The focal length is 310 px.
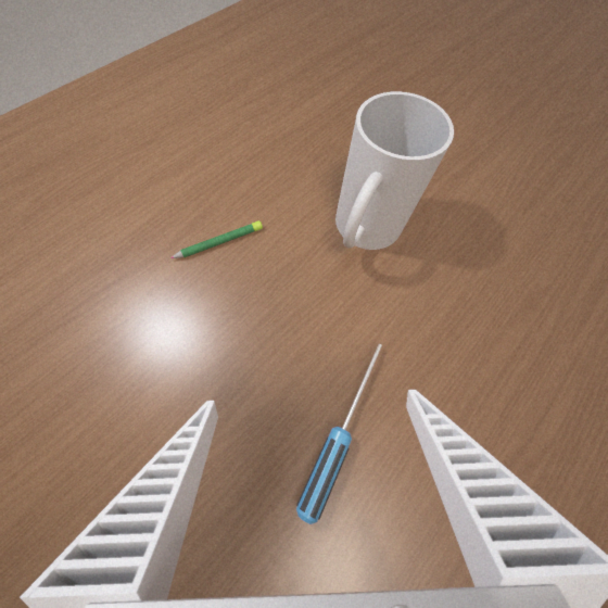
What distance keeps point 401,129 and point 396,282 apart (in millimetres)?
136

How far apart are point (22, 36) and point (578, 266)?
2.937 meters

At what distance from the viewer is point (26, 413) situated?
24.5 cm

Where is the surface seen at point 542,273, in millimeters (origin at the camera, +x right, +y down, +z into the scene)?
(246, -32, 315)

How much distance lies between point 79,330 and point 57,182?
0.183 metres

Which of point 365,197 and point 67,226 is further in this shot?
point 67,226

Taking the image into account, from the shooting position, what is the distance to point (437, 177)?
361mm

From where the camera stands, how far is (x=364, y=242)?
0.309 meters

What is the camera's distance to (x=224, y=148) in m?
0.365

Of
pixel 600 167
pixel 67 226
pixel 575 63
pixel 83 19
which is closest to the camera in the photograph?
pixel 67 226

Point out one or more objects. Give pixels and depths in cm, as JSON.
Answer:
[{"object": "mug", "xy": [394, 174], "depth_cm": 22.6}, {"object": "pen", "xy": [218, 240], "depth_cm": 30.6}, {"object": "screwdriver", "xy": [328, 464], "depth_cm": 22.4}]

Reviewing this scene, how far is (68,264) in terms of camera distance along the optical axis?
298 millimetres

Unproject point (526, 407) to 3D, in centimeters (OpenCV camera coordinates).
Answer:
(19.0, 8.9, 26.2)

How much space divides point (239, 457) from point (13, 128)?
460mm

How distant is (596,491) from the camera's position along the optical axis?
23.9 cm

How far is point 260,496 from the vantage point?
0.229 metres

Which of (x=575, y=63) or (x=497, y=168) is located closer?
(x=497, y=168)

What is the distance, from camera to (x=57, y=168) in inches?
13.51
